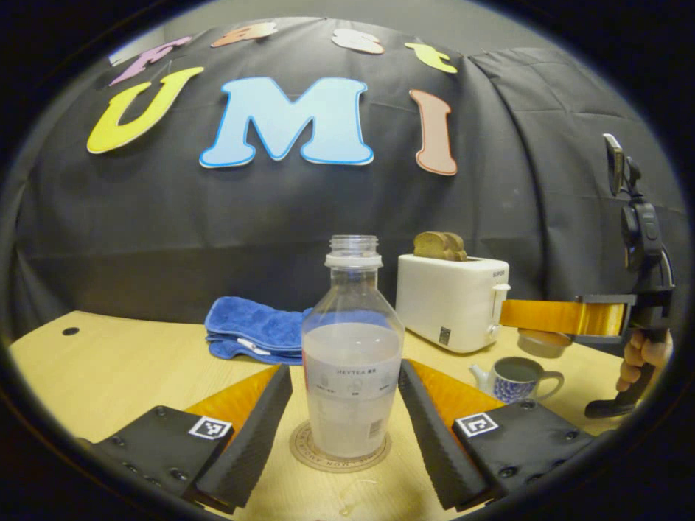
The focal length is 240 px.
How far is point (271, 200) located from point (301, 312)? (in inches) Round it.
11 inches
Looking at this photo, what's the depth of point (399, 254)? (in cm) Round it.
52 centimetres
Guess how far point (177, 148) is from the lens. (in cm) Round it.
37 centimetres
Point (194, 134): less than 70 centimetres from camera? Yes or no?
Yes
